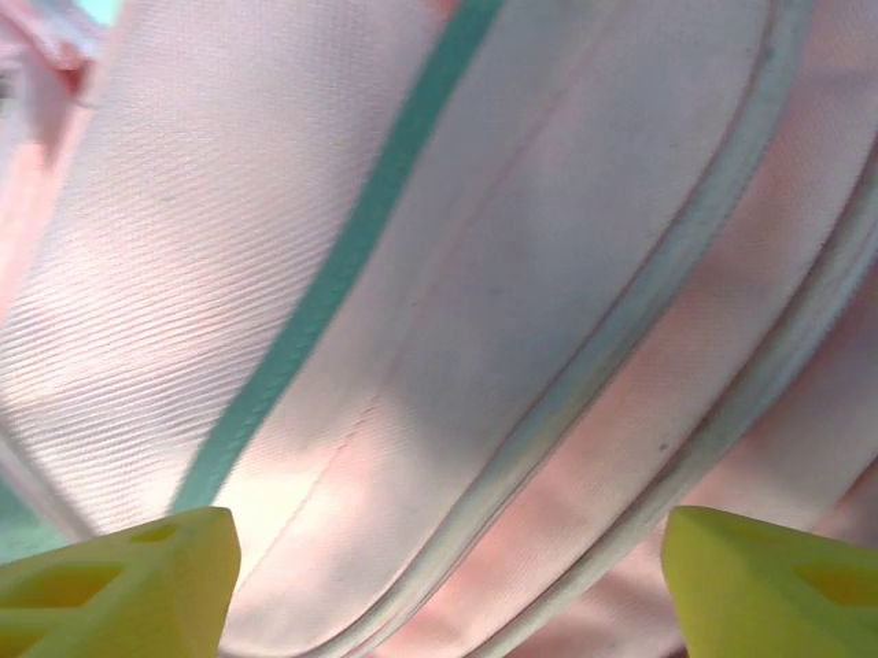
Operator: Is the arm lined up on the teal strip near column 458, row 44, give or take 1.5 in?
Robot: no
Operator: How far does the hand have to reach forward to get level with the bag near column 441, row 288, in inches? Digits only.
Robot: 1.3
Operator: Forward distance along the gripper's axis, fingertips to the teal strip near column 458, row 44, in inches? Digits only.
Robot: 1.8
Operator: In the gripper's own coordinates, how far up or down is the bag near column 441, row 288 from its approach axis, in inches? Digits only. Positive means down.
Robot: -1.3
